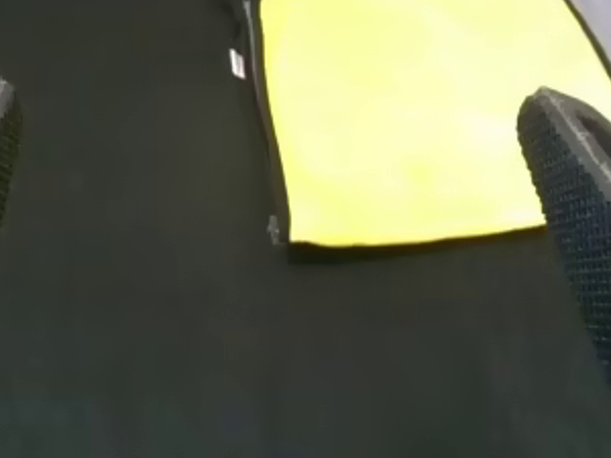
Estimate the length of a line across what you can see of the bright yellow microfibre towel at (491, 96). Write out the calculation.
Actual span ≈ 28.5 cm
Endpoints: (273, 129), (609, 79)
Apparent span = √((609 − 273)² + (129 − 79)²) = 340 px
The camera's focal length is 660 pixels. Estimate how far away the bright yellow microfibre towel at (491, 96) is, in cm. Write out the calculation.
Depth = focal length × actual span ÷ apparent span = 660 × 28.5 ÷ 340 = 55.3 cm
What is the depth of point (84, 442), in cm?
41.6
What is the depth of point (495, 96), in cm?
54.7
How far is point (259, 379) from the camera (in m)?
0.433
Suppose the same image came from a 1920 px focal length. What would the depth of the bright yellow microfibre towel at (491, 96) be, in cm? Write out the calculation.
Depth = focal length × actual span ÷ apparent span = 1920 × 28.5 ÷ 340 = 160.9 cm
